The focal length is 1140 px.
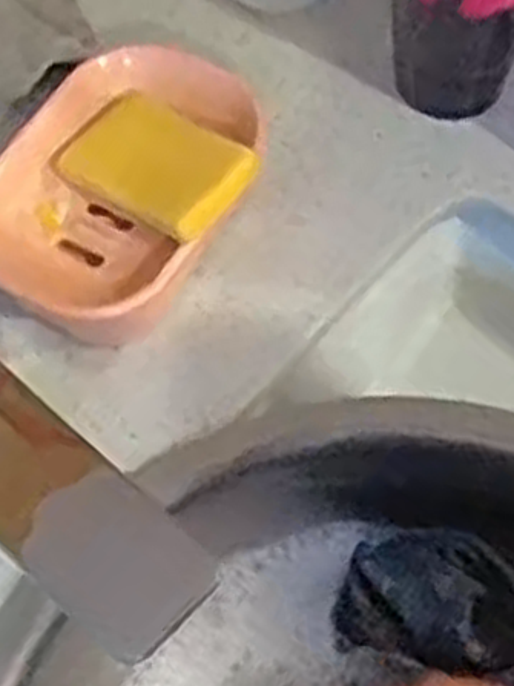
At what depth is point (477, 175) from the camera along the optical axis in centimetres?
56.6

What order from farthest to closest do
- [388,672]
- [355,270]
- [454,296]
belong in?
[454,296] > [355,270] > [388,672]

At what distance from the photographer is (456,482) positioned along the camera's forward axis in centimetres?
52.5

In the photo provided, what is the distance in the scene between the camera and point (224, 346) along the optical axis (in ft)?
1.727

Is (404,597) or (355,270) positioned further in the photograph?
(355,270)

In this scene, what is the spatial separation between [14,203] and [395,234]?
179 millimetres

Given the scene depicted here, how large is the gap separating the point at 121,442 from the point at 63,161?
13.3cm

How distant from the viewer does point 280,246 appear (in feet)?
1.810

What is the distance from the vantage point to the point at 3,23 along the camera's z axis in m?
0.592

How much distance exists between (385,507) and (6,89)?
10.93 inches

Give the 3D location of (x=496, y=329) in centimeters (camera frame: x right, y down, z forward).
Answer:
(13.0, -0.7, 61.2)

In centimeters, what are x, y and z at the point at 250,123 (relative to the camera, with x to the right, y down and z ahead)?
(-0.2, -10.2, 54.3)

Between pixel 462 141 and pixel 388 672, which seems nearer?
pixel 388 672

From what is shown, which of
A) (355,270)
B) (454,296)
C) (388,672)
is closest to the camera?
(388,672)

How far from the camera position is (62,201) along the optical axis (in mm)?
537

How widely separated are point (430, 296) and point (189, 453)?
0.182m

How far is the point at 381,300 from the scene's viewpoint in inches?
24.27

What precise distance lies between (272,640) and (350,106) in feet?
0.888

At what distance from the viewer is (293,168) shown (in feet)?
1.876

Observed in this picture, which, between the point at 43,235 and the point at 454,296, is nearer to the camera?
the point at 43,235

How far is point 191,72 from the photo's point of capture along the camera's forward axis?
54.4 cm

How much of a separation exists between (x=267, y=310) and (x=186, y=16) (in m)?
0.191

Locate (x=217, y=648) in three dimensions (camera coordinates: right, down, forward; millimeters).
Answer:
(-19, 144, 534)
